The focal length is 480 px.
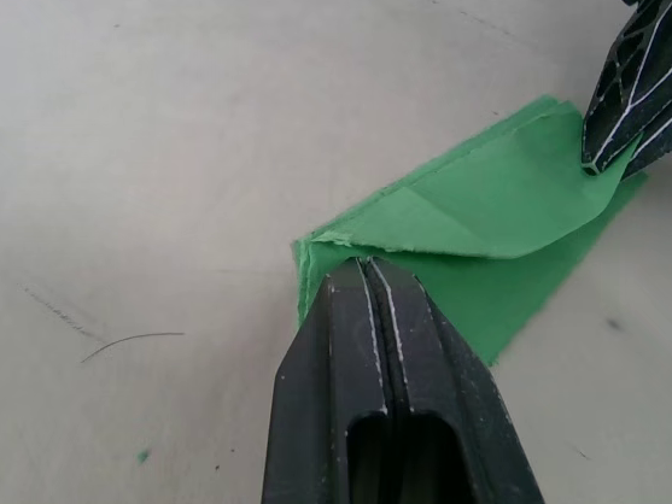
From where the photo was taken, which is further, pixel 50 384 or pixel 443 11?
pixel 443 11

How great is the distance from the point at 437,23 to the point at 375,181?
8.0 cm

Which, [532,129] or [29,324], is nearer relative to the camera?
[29,324]

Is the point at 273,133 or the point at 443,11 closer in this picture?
the point at 273,133

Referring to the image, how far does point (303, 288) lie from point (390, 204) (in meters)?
0.033

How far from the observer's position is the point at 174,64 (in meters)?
0.140

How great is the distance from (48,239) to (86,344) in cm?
2.8

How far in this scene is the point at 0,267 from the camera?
10.3 cm

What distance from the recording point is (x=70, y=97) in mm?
128

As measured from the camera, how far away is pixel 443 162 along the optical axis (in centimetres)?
13.6

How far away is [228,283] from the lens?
0.109 m

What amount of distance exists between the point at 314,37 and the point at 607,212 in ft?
0.350

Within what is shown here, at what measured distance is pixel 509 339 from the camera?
11.2 cm

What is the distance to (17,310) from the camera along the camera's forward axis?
10.0cm

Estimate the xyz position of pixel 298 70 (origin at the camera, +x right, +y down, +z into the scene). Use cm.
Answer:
(-1.2, -5.7, 14.7)

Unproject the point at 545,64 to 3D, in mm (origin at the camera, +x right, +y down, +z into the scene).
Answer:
(75, -67, 169)

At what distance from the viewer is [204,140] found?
0.420ft

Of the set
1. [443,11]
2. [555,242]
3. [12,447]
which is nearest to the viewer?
[12,447]

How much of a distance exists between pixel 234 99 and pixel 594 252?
4.34 inches

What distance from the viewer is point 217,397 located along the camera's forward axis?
9.7cm

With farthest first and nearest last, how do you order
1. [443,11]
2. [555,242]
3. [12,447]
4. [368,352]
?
[443,11] > [555,242] > [12,447] > [368,352]

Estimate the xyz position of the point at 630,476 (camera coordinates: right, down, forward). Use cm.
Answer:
(6.5, 5.0, 10.5)

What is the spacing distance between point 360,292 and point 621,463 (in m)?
0.079
